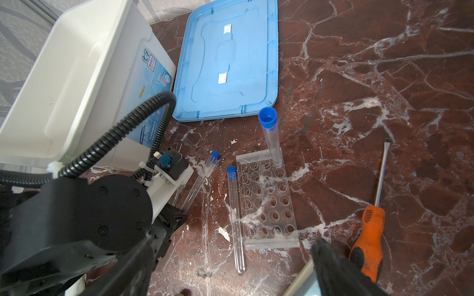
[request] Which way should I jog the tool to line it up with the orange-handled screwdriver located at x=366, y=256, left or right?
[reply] right
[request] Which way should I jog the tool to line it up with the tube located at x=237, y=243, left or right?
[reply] right
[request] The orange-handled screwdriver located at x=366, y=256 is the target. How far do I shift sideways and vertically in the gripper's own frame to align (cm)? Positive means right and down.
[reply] [16.3, 10.9]
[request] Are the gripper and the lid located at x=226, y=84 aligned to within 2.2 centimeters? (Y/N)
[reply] N
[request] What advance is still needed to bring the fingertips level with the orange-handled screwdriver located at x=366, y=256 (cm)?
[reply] 6.0
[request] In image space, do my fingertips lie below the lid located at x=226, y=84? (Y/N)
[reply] Y
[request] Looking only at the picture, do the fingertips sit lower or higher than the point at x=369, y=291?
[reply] higher
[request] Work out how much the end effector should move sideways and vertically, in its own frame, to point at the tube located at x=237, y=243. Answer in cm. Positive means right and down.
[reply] [1.4, 16.7]
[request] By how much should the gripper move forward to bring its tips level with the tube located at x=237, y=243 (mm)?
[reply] 120
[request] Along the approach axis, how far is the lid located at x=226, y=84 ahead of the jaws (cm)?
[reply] 33.4
